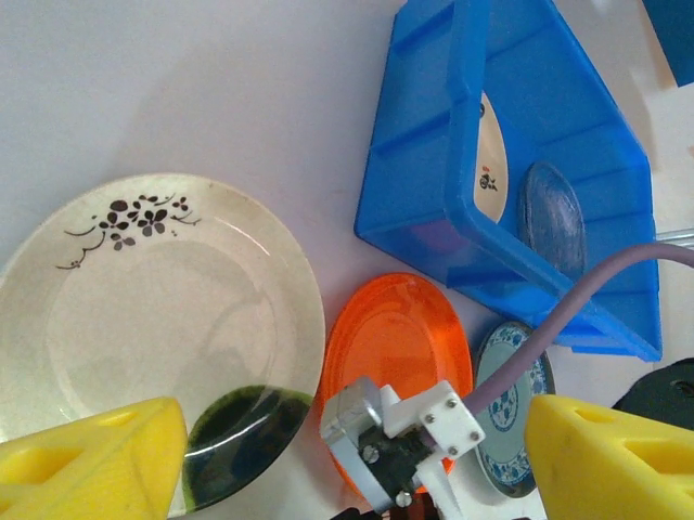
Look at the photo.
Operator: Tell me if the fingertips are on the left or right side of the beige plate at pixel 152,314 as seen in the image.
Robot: right
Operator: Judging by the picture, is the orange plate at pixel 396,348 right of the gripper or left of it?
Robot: right
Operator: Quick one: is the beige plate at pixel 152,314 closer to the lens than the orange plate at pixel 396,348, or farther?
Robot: closer
